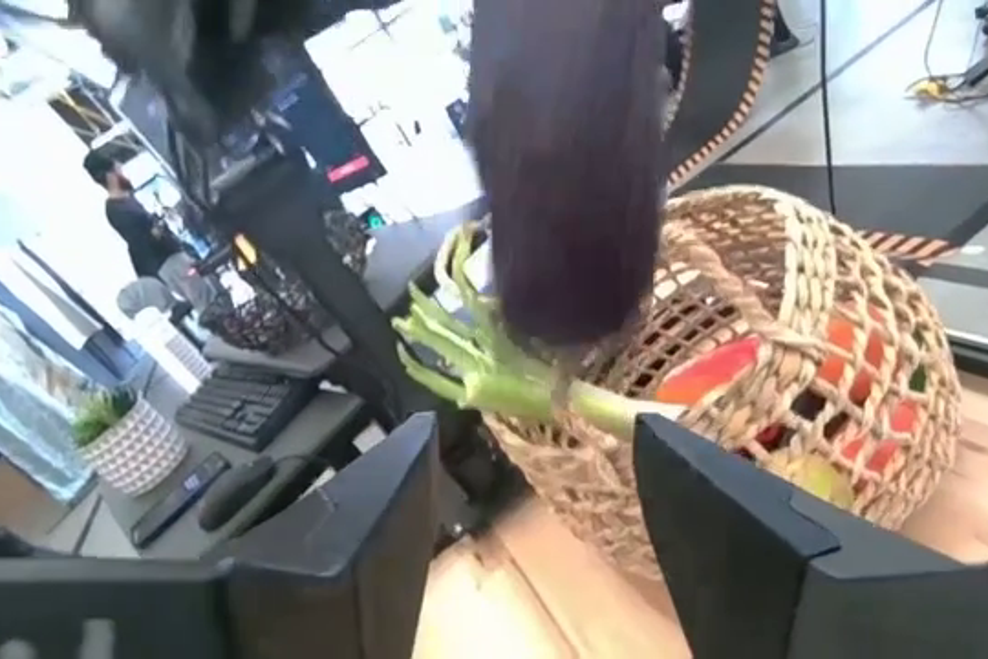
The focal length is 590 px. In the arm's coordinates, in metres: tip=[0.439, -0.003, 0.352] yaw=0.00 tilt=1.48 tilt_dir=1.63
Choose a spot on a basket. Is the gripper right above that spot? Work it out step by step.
Basket: pixel (785, 348)
Going straight down, the gripper lands: below the picture
Offset right in the picture ≈ 0.086 m
Offset up in the picture ≈ 0.189 m
Picture right, in the arm's axes = (cos(yaw), sin(yaw)) = (cos(0.00), sin(0.00)) = (1.000, 0.000)
Picture up, in the arm's axes = (-sin(yaw), cos(yaw)) = (0.000, 1.000)
Move = offset right × picture right + offset up × picture up = 0.086 × (1.000, 0.000) + 0.189 × (0.000, 1.000) = (0.086, 0.189) m
Goal = tip + move = (0.439, -0.003) + (0.086, 0.189) = (0.525, 0.186) m
Length of the move = √(0.086² + 0.189²) = 0.208 m
Lined up (within 0.02 m)? 0.208 ≥ 0.02, so no
